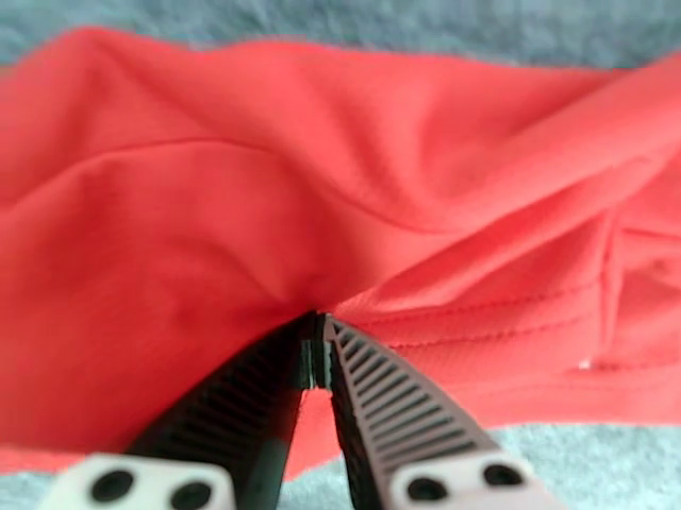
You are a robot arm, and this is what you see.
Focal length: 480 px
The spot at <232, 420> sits 8.9 cm from the camera.
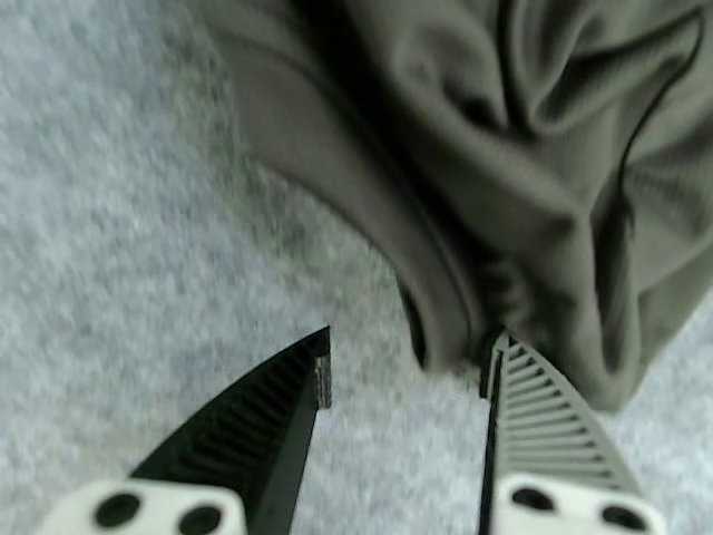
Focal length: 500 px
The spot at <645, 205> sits 11.7 cm from the camera.
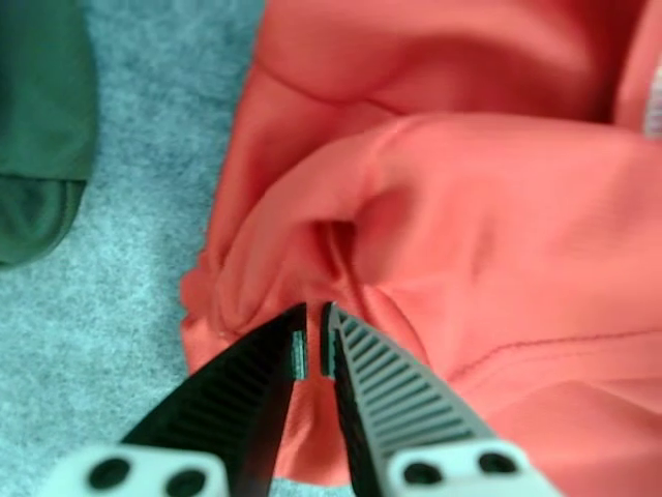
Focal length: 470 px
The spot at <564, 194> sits 11.2 cm from the camera.
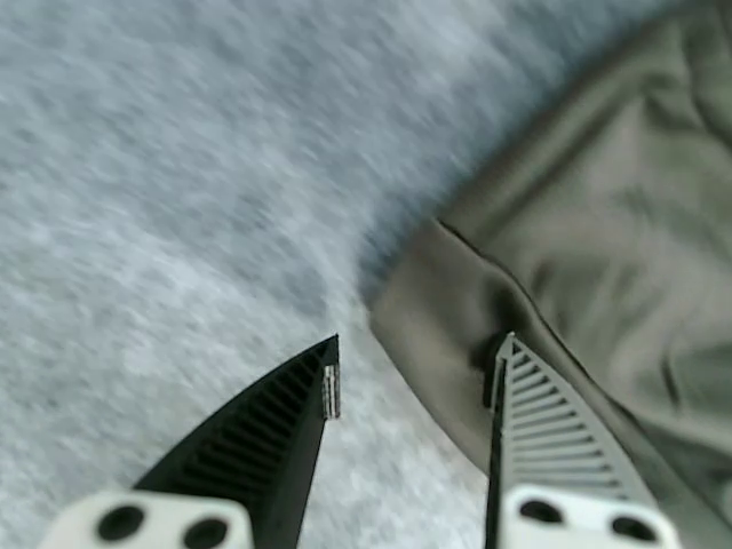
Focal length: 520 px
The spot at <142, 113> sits 11.0 cm from the camera.
